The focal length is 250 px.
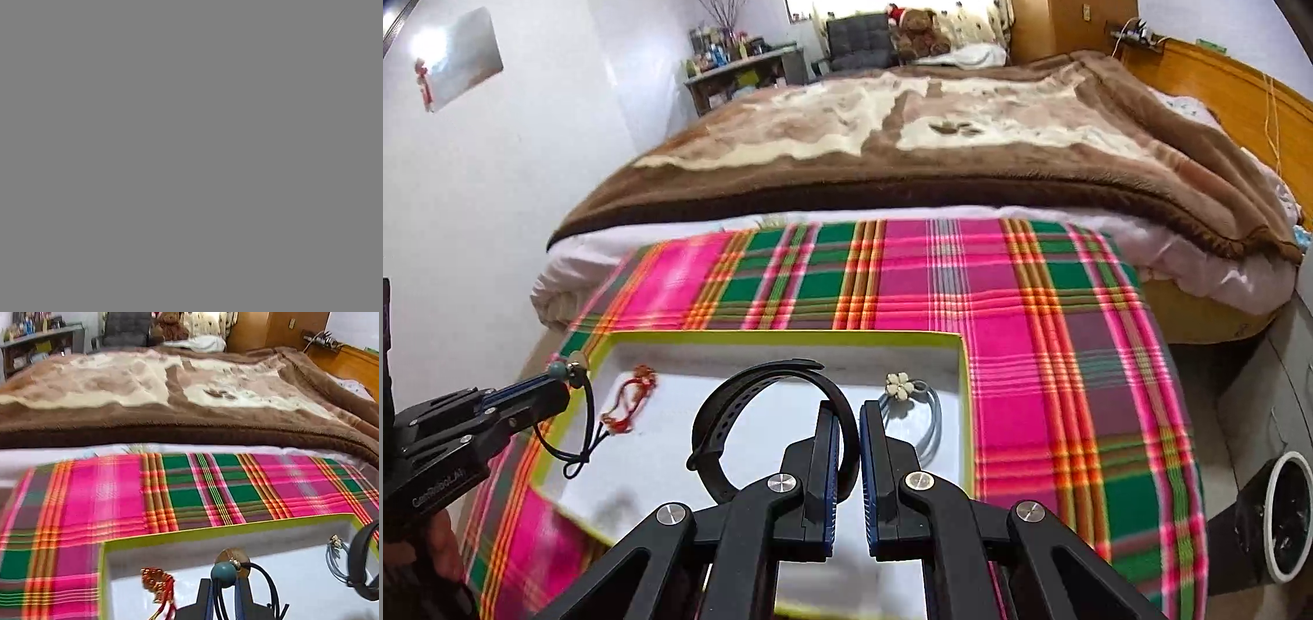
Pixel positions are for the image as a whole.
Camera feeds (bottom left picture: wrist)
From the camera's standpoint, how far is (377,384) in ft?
3.927

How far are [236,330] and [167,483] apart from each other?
240.2 centimetres

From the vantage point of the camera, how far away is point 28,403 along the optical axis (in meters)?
0.602

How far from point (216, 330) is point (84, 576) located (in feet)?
8.575

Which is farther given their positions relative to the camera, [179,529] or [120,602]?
[179,529]

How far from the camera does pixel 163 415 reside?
51.1cm

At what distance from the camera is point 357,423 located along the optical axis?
2.645 feet

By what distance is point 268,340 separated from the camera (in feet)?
5.725

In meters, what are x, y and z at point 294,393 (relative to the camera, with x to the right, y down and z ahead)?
(0.497, -0.377, 1.120)

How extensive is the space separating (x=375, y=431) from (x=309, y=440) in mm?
428

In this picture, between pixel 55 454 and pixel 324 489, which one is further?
pixel 55 454

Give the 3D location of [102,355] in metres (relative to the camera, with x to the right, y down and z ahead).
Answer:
(-0.570, -0.739, 1.453)

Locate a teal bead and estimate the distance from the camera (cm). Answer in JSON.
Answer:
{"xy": [223, 572], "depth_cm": 11.6}

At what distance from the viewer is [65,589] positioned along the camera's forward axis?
0.588 ft

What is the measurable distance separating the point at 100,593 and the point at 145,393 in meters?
0.700

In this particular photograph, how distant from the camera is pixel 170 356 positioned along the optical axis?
1522mm

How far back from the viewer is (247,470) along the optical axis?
354mm

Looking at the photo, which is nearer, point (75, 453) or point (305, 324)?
point (75, 453)
